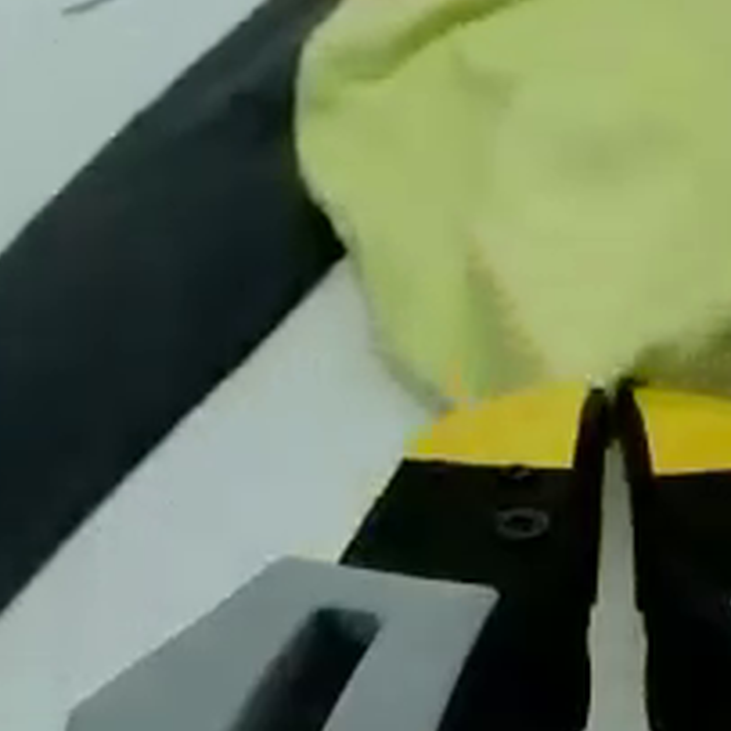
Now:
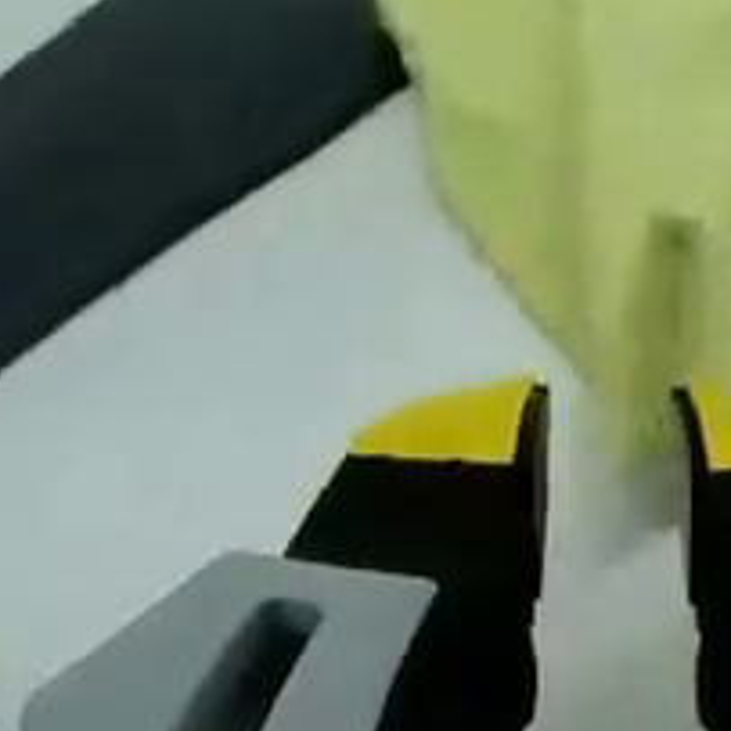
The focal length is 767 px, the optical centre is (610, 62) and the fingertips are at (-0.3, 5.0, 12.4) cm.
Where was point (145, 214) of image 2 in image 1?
[121, 422]
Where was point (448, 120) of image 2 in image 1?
[386, 285]
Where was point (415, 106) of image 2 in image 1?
[354, 275]
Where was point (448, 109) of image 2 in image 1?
[384, 273]
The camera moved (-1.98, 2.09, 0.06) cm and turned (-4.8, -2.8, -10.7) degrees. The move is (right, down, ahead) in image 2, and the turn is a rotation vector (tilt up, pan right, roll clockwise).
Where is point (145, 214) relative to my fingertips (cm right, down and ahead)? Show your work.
Same point in image 1: (121, 422)
Lens distortion: too large to triangulate
Depth ~ 20.2 cm
Right of the camera ~ -14.3 cm
Down from the camera ~ 4.7 cm
Offset = (right, down, depth) - fingertips = (-14.3, 4.7, 20.2) - (-0.3, 5.0, 12.4) = (-14.0, -0.3, 7.8) cm
Between the fingers? no
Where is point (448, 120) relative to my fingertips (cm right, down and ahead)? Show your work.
Same point in image 1: (386, 285)
Lens distortion: too large to triangulate
Depth ~ 24.7 cm
Right of the camera = (x - centre x) * depth / focal length = (448 - 610) * 24.7 / 767 = -5.2 cm
Down from the camera = (y - centre y) * depth / focal length = (120 - 62) * 24.7 / 767 = 1.9 cm
Offset = (right, down, depth) - fingertips = (-5.2, 1.9, 24.7) - (-0.3, 5.0, 12.4) = (-4.9, -3.1, 12.3) cm
Between the fingers? no
